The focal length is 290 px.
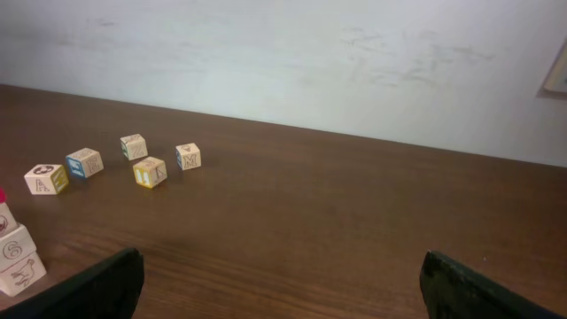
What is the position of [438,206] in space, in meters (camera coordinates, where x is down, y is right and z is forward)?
(0.071, 0.230, 0.419)

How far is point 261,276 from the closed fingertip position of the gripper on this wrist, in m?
0.216

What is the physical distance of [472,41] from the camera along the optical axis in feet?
1.629

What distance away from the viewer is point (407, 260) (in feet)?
1.063

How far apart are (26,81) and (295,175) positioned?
30.31 inches

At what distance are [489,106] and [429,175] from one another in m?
0.196

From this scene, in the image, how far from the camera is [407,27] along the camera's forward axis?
508 millimetres

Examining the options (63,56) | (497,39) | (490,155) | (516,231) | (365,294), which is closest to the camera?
(365,294)

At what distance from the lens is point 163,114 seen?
648 mm

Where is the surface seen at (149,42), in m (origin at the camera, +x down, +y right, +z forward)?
(-0.253, -0.286, 0.621)

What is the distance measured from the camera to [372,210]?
0.401 metres

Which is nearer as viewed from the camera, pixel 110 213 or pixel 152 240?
pixel 152 240

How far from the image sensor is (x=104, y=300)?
7.5 cm

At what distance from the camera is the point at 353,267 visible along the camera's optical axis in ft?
1.020

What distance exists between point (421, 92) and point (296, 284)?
449mm

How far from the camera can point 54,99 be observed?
0.682 meters

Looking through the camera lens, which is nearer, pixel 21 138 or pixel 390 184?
pixel 390 184

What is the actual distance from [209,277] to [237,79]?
44.1 centimetres

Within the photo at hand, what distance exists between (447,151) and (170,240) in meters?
0.546

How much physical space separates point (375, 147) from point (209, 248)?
39.2 centimetres

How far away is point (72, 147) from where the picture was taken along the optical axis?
1.613 ft

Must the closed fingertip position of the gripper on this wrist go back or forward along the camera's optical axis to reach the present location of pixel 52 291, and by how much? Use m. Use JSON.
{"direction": "back", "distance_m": 0.031}

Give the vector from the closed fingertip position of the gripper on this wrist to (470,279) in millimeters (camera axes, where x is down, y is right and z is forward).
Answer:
(-4, 48, -23)

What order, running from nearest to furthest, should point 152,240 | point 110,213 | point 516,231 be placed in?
point 152,240, point 110,213, point 516,231

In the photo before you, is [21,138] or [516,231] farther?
[21,138]

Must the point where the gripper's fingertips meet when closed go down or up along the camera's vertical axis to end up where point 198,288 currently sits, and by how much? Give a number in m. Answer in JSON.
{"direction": "down", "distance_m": 0.090}

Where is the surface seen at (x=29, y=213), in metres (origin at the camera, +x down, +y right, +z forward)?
(0.067, -0.306, 0.347)
